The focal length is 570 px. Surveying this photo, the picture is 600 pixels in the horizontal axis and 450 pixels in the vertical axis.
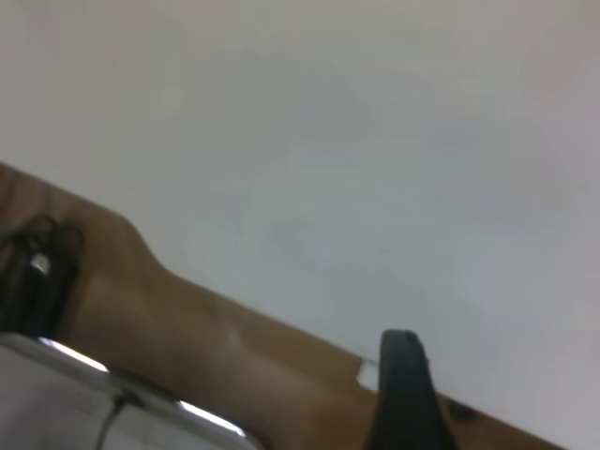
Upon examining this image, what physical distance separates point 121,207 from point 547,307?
0.323 meters

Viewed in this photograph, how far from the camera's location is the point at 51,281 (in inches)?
45.80

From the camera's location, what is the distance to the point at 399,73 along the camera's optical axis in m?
0.461

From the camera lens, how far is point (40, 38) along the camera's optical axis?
46.2 centimetres

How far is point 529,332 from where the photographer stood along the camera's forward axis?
16.30 inches

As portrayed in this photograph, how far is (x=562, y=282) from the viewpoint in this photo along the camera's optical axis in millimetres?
423

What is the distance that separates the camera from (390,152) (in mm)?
446

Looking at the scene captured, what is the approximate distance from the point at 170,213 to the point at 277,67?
0.146m

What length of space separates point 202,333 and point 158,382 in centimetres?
12.7

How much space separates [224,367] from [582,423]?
2.724 feet

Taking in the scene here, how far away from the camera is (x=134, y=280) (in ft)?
3.929

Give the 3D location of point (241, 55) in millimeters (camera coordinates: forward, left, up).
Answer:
(462, 43, 141)

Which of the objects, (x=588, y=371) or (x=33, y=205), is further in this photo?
(x=33, y=205)

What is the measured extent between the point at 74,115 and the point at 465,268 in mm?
322

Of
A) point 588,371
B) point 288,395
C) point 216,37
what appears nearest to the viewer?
point 588,371

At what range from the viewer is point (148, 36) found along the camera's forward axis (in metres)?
0.465

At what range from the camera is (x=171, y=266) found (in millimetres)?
423

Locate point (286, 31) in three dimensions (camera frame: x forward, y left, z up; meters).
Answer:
(0.468, 0.007, 0.162)

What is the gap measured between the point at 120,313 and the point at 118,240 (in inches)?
6.11

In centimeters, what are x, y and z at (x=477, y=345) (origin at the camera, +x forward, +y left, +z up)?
(41.2, -13.1, -8.3)

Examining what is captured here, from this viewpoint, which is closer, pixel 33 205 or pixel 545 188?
pixel 545 188

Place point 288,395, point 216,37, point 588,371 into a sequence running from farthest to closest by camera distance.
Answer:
point 288,395
point 216,37
point 588,371

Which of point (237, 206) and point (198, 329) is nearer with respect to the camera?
point (237, 206)
